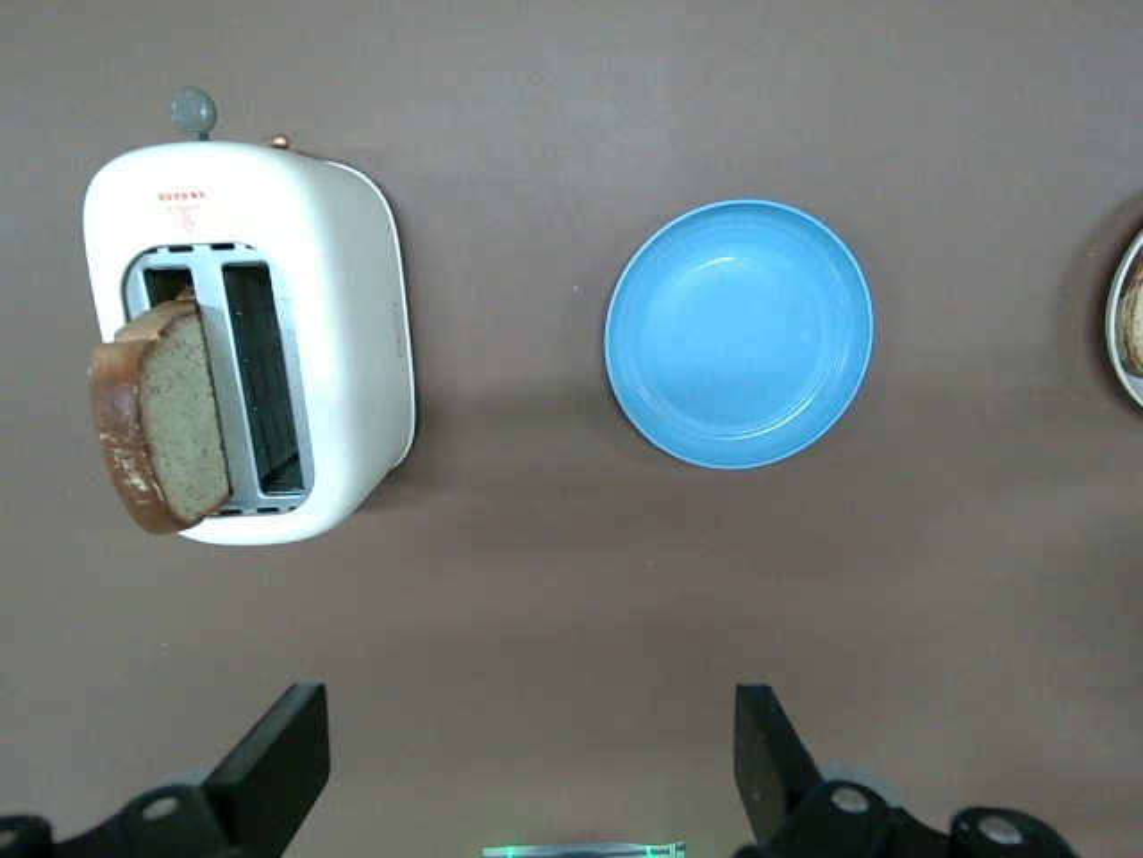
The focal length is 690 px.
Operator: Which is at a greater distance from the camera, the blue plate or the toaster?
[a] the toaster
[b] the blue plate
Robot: b
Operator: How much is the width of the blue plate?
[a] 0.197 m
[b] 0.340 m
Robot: a
